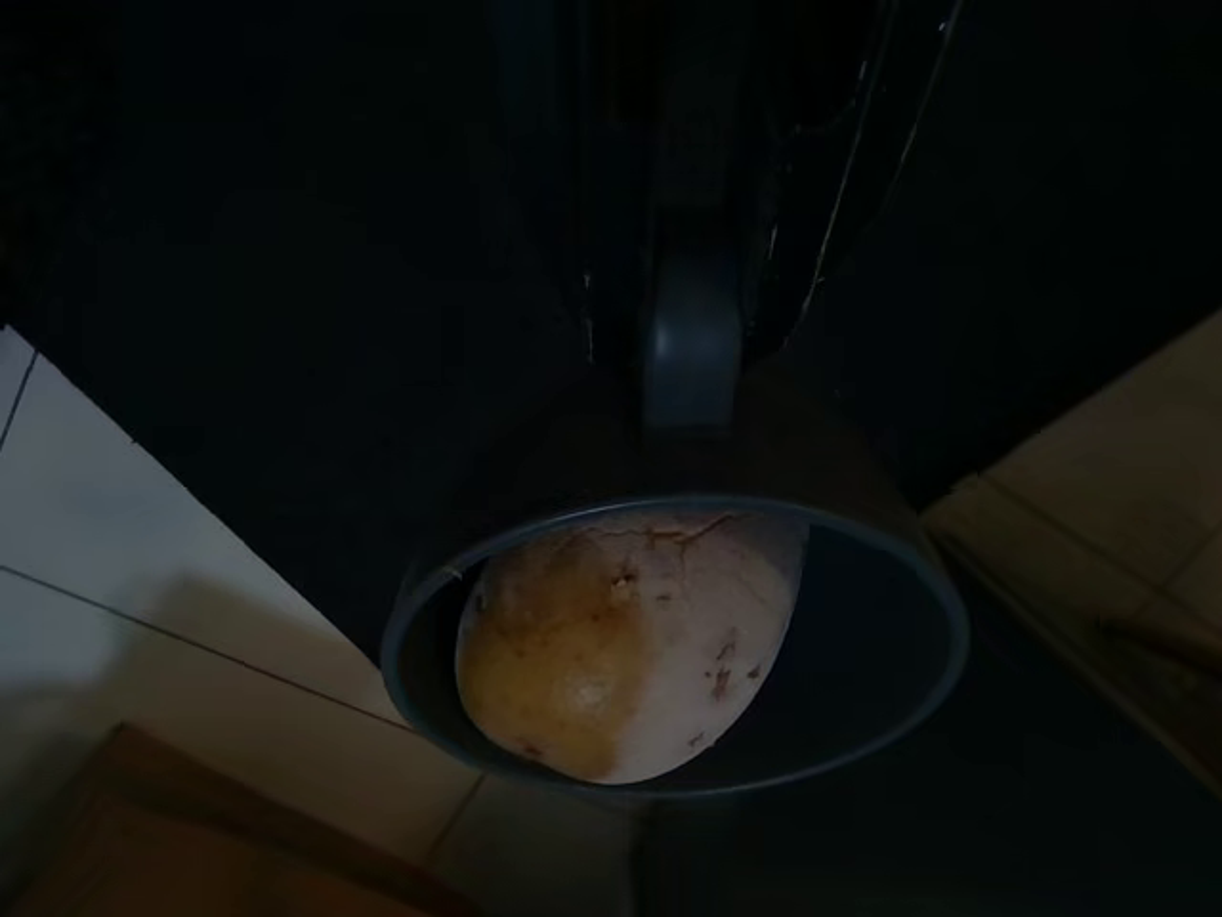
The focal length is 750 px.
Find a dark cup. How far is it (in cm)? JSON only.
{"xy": [884, 677], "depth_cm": 12.9}
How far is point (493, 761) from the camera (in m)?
0.13
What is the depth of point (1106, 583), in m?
0.90
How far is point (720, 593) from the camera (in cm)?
10.8
